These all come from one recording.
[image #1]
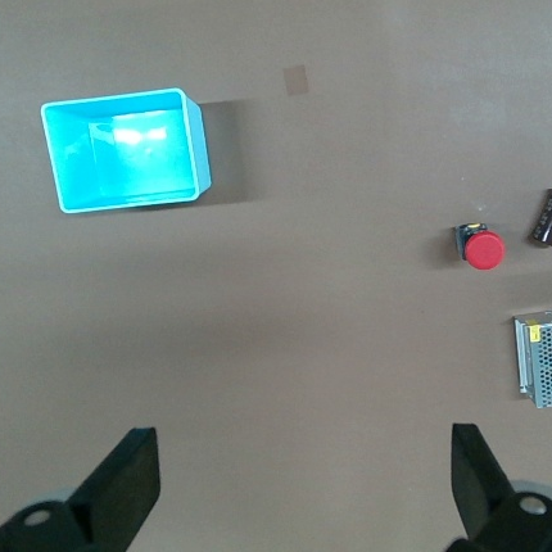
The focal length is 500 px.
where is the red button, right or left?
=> right
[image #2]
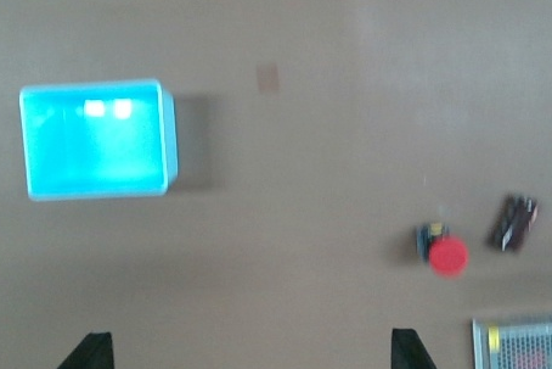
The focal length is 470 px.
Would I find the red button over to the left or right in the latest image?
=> right
